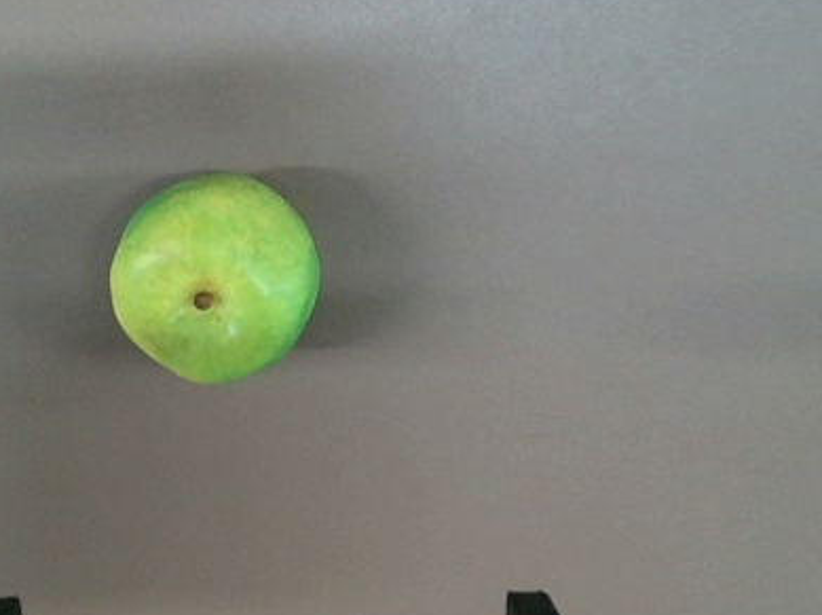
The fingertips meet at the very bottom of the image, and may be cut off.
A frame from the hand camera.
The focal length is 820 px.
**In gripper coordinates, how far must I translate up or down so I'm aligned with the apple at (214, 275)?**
It's 5.7cm up in the gripper's frame.

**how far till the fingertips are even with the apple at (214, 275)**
It's 14.5cm.

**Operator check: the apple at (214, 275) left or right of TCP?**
The answer is left.

